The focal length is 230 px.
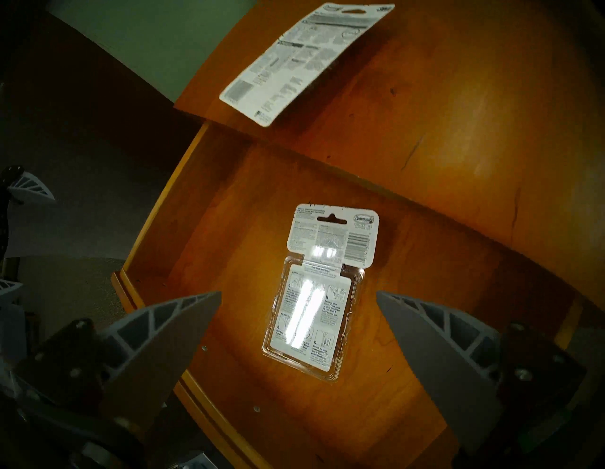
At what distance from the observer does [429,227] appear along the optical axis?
0.230 m

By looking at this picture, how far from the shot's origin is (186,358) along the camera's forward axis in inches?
3.13

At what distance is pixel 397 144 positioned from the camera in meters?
0.161

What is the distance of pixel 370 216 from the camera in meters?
0.223

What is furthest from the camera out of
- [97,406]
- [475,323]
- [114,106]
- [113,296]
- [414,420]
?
[113,296]

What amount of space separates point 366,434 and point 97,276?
5.823 feet

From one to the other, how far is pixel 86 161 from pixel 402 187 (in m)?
1.086

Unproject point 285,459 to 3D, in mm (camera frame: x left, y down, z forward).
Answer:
(12, 208, 176)

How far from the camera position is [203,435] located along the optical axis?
0.355 metres

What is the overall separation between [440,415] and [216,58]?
20.19 inches

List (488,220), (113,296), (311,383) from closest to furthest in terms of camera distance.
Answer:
(488,220) < (311,383) < (113,296)

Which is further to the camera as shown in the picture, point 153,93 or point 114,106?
point 153,93

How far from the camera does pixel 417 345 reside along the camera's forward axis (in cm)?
7.6

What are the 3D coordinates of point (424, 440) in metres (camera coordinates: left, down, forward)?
(-0.123, 0.202, 0.179)

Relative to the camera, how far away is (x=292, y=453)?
0.610ft

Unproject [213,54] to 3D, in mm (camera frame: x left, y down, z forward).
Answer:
(128, -271, 309)

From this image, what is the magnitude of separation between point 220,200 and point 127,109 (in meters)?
0.439

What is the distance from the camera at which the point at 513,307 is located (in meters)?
0.179

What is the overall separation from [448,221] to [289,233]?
0.192 meters

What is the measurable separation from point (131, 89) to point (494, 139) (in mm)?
734

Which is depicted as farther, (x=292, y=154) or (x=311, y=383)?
(x=311, y=383)

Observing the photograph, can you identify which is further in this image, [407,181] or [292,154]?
[292,154]

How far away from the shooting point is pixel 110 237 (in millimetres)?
1026
